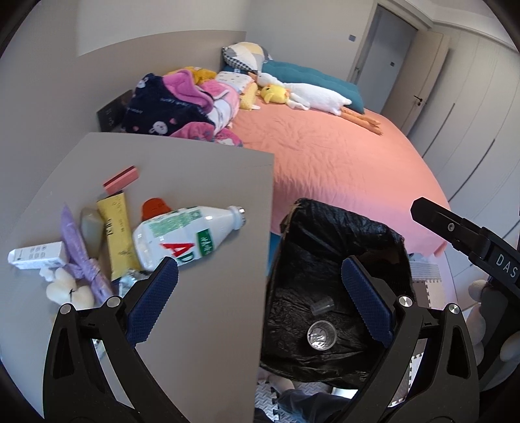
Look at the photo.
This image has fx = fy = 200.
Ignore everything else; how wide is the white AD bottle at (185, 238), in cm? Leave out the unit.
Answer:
6.2
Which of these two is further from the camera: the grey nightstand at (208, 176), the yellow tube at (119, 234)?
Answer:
grey nightstand
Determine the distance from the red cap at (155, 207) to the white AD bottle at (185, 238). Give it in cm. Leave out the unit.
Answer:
6.4
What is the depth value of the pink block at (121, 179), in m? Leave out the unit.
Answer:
0.262
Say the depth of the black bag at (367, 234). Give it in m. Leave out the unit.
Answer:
0.460
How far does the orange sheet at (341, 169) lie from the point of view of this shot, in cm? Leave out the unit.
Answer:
92.9
